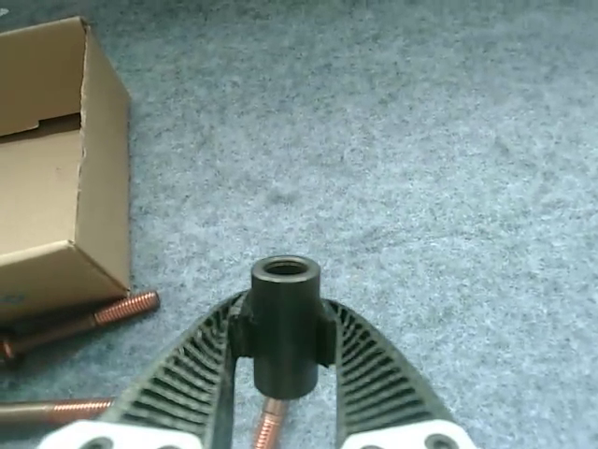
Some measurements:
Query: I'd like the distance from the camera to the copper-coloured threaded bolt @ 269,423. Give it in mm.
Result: 166 millimeters
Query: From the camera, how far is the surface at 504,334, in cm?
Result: 18.5 centimeters
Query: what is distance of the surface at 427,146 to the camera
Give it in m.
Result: 0.242 meters
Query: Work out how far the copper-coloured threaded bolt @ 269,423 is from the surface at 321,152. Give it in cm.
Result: 14.5 centimeters
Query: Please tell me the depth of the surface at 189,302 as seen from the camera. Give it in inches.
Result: 7.9 inches
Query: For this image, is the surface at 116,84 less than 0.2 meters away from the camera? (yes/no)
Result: no
